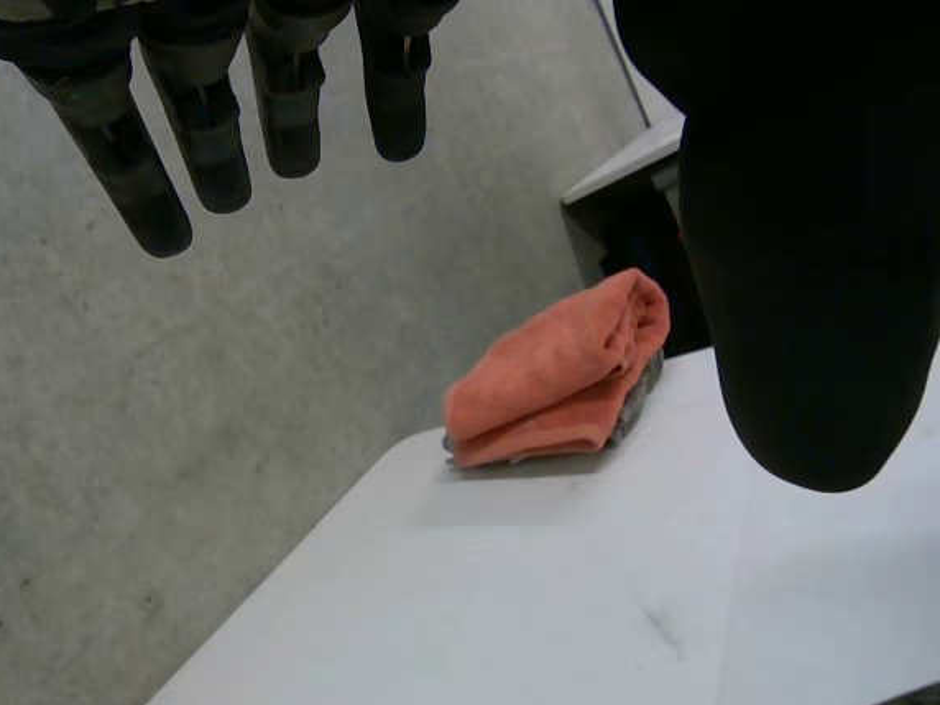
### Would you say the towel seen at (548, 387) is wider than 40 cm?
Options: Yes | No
No

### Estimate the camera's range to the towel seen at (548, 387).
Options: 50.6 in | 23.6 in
23.6 in

